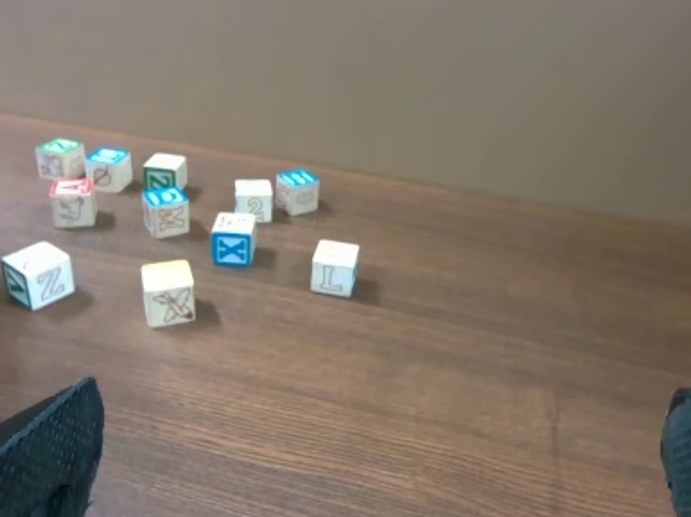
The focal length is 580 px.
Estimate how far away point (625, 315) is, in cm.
45.3
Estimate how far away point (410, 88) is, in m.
0.60
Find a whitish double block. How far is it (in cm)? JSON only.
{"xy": [36, 268], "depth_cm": 37.0}
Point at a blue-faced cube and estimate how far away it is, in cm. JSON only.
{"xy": [232, 232], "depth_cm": 44.1}
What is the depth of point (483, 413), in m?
0.34
